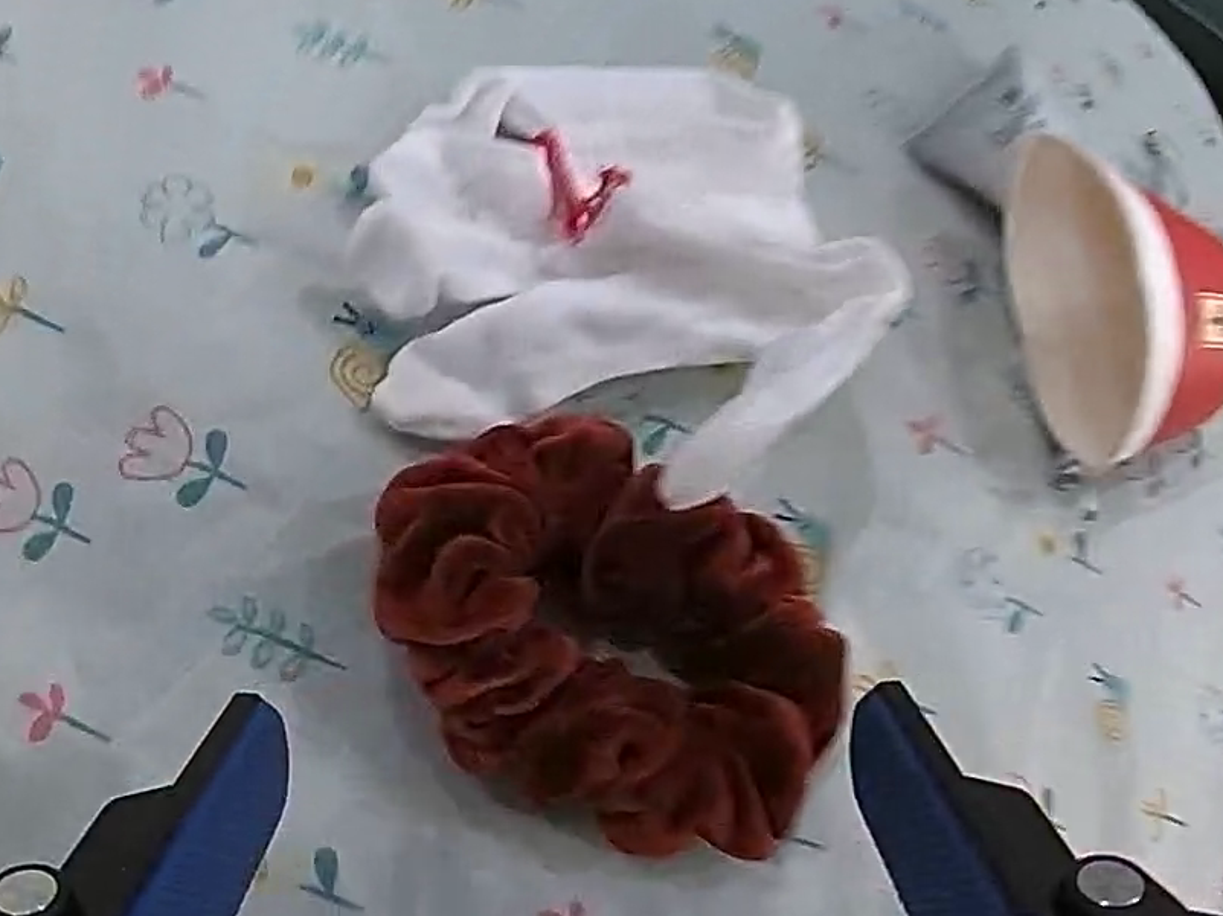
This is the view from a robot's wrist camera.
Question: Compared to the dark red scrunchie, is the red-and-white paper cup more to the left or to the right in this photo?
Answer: right

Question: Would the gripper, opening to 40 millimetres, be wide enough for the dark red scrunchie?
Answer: no

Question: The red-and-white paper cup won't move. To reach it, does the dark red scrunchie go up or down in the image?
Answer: up

